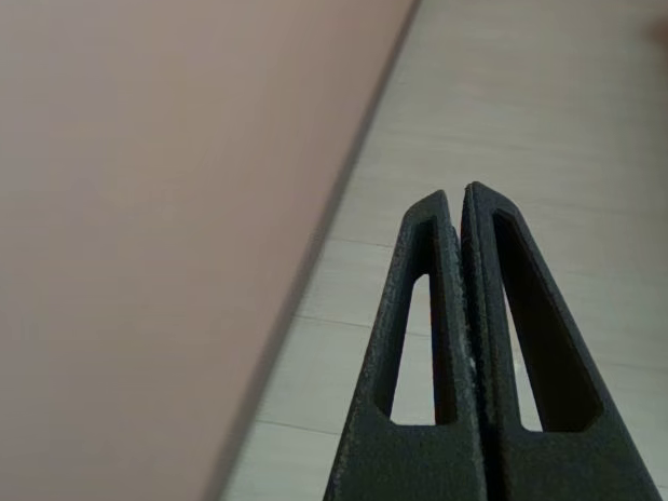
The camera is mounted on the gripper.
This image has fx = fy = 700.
distance camera to the point at x=87, y=471 = 544 millimetres.
distance camera to the point at x=286, y=26 = 869 millimetres.
the point at x=342, y=380 or the point at x=241, y=48 in front = The point at x=241, y=48.
